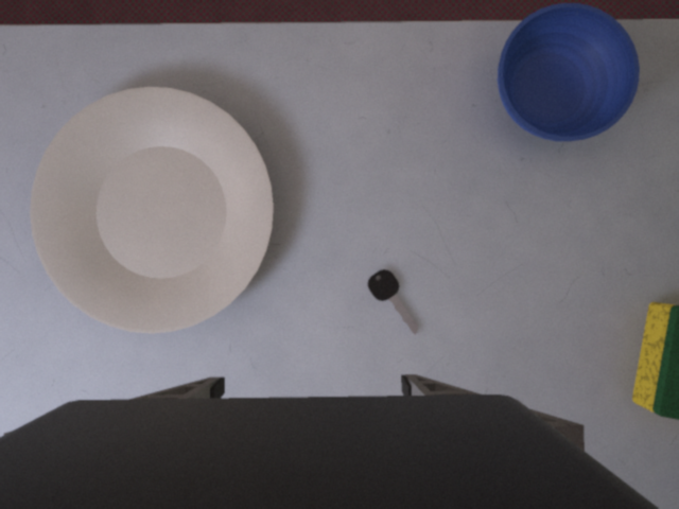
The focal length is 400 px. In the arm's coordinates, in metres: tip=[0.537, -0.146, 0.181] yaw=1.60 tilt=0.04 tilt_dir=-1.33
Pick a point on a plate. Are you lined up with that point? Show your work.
Plate: pixel (151, 210)
Spot straight below the gripper: (330, 326)
Offset right in the picture ≈ -0.131 m
Offset up in the picture ≈ 0.087 m
Picture right, in the arm's axes = (cos(yaw), sin(yaw)) = (cos(1.60), sin(1.60)) = (-0.029, 1.000)
Picture up, in the arm's axes = (-sin(yaw), cos(yaw)) = (-1.000, -0.029)
Move = offset right · picture right + offset up · picture up = -0.131 · (-0.029, 1.000) + 0.087 · (-1.000, -0.029) = (-0.083, -0.134) m
Goal = tip + move = (0.537, -0.146) + (-0.083, -0.134) = (0.454, -0.280) m
Distance to move = √((-0.083)² + (-0.134)²) = 0.158 m
Lined up (within 0.02 m)? 0.158 ≥ 0.02, so no
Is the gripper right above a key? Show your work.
Key: pixel (388, 293)
Spot straight below the gripper: (330, 326)
Offset right in the picture ≈ 0.042 m
Offset up in the picture ≈ 0.025 m
Picture right, in the arm's axes = (cos(yaw), sin(yaw)) = (cos(1.60), sin(1.60)) = (-0.029, 1.000)
Picture up, in the arm's axes = (-sin(yaw), cos(yaw)) = (-1.000, -0.029)
Move = offset right · picture right + offset up · picture up = 0.042 · (-0.029, 1.000) + 0.025 · (-1.000, -0.029) = (-0.026, 0.041) m
Goal = tip + move = (0.537, -0.146) + (-0.026, 0.041) = (0.511, -0.105) m
Distance to move = √((-0.026)² + 0.041²) = 0.049 m
Lined up (within 0.02 m)? 0.049 ≥ 0.02, so no
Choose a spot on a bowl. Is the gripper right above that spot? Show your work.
Bowl: pixel (568, 72)
Spot straight below the gripper: (330, 326)
Offset right in the picture ≈ 0.171 m
Offset up in the picture ≈ 0.180 m
Picture right, in the arm's axes = (cos(yaw), sin(yaw)) = (cos(1.60), sin(1.60)) = (-0.029, 1.000)
Picture up, in the arm's axes = (-sin(yaw), cos(yaw)) = (-1.000, -0.029)
Move = offset right · picture right + offset up · picture up = 0.171 · (-0.029, 1.000) + 0.180 · (-1.000, -0.029) = (-0.185, 0.166) m
Goal = tip + move = (0.537, -0.146) + (-0.185, 0.166) = (0.352, 0.020) m
Distance to move = √((-0.185)² + 0.166²) = 0.249 m
Lined up (within 0.02 m)? 0.249 ≥ 0.02, so no
